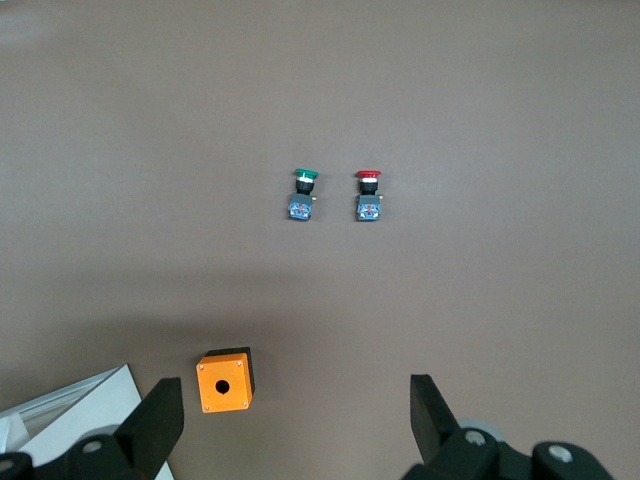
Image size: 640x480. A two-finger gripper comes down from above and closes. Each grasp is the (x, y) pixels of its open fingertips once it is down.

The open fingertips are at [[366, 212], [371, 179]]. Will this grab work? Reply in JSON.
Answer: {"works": false, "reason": "too_narrow"}

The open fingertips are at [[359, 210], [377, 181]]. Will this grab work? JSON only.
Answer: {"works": false, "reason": "too_narrow"}

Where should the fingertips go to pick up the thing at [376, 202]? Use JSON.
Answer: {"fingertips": [[352, 196], [385, 196]]}

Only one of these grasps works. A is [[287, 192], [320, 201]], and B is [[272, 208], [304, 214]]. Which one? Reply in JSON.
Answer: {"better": "A", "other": "finger_hits_object"}

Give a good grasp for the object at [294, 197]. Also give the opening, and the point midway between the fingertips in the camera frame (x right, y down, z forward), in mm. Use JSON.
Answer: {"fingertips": [[288, 191], [319, 197]], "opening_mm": 52, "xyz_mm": [-30, -76, 625]}

